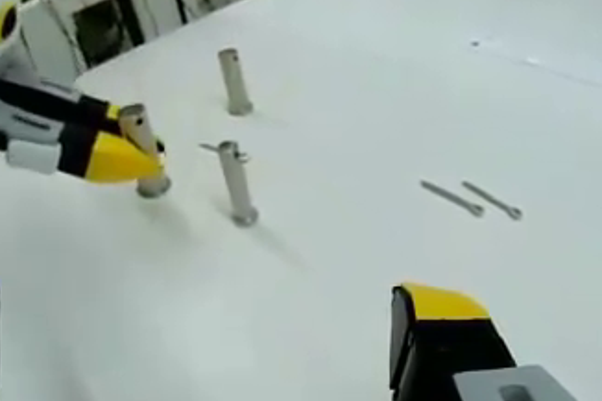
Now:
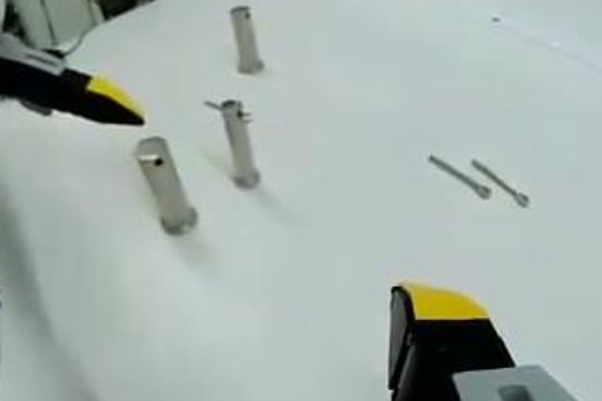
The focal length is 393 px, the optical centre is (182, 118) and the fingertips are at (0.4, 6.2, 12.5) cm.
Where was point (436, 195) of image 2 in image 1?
[429, 216]
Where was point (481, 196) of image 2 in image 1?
[473, 215]
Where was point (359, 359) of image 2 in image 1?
[358, 378]
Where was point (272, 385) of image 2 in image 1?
out of view
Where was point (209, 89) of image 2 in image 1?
[202, 132]
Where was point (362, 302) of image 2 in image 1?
[359, 324]
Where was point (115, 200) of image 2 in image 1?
[115, 240]
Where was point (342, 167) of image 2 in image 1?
[336, 199]
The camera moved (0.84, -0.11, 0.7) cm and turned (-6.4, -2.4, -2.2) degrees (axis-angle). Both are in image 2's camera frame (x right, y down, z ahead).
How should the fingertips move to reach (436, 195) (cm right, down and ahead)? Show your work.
Match in image 1: (429, 216)
Lens distortion: too large to triangulate
Estimated depth ≈ 20.6 cm
Right of the camera ≈ 16.0 cm
Down from the camera ≈ 4.8 cm
Offset = (right, down, depth) - fingertips = (16.0, 4.8, 20.6) - (0.4, 6.2, 12.5) = (15.6, -1.4, 8.1) cm
If I closed now, would that point be between the fingertips? no
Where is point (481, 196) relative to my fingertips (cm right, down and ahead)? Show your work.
Match in image 1: (473, 215)
Lens distortion: too large to triangulate
Estimated depth ≈ 19.1 cm
Right of the camera ≈ 18.8 cm
Down from the camera ≈ 4.9 cm
Offset = (right, down, depth) - fingertips = (18.8, 4.9, 19.1) - (0.4, 6.2, 12.5) = (18.4, -1.3, 6.6) cm
If I closed now, would that point be between the fingertips? no
